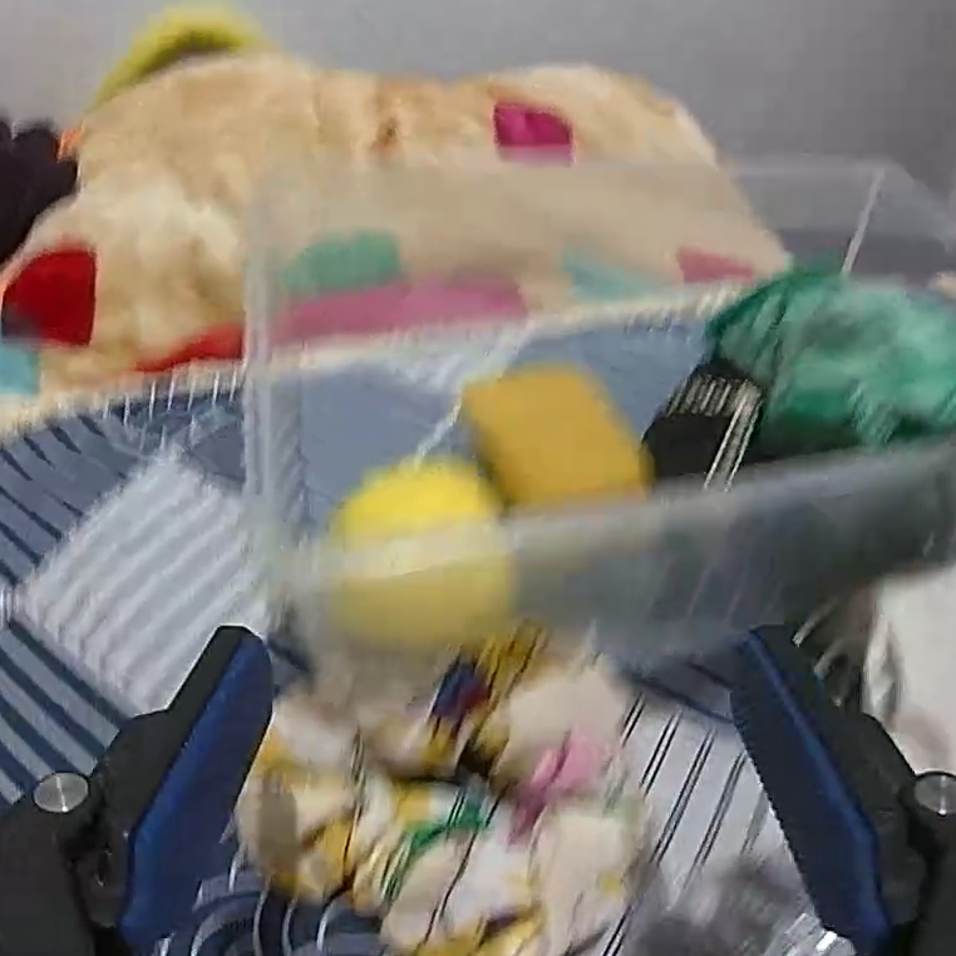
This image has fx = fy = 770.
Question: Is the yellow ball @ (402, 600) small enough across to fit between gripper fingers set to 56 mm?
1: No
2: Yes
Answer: 2: Yes

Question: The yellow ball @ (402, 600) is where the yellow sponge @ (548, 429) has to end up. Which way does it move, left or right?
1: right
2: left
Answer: 2: left

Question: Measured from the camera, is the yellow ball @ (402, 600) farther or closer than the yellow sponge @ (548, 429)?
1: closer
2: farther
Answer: 1: closer

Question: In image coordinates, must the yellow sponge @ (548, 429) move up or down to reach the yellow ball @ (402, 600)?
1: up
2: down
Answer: 2: down

